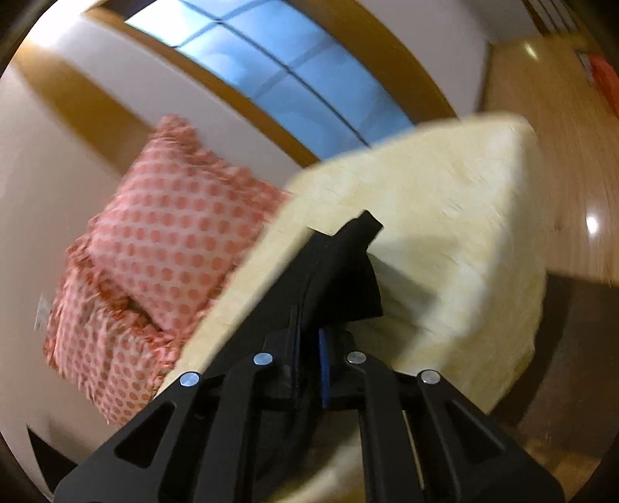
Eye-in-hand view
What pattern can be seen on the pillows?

They have a pattern of reddish dots on a lighter pink background.

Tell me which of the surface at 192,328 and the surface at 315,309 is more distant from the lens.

the surface at 192,328

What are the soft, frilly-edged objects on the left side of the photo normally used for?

They are pillows, normally used to rest your head on.

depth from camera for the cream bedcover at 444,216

~14.0 centimeters

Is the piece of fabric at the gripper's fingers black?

Yes, it is black.

